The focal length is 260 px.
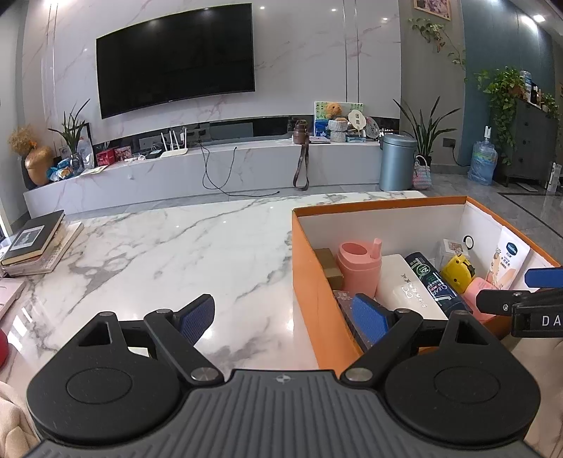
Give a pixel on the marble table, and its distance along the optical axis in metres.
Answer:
(158, 254), 0.451 metres

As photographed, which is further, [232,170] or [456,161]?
[456,161]

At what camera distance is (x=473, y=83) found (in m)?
1.725

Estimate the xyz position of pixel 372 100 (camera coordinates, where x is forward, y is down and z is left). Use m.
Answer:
(1.833, -1.079, -0.721)

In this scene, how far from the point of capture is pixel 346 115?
1.842 m

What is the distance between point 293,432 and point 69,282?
52.6 cm

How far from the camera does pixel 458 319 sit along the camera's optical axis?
8.0cm

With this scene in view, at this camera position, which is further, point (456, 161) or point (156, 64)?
point (456, 161)

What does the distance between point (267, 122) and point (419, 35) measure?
159.9cm

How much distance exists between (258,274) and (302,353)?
0.510ft

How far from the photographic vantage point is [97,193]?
1685 millimetres

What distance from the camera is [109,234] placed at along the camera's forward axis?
0.524 m

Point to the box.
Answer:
(310, 282)

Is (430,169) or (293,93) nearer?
(293,93)

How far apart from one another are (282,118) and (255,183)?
22.06 inches

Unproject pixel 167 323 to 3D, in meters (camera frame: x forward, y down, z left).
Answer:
(0.086, 0.032, 0.042)

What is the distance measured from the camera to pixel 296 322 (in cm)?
31.2

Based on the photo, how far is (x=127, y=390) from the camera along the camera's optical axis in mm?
47

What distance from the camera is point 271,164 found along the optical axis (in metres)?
1.772
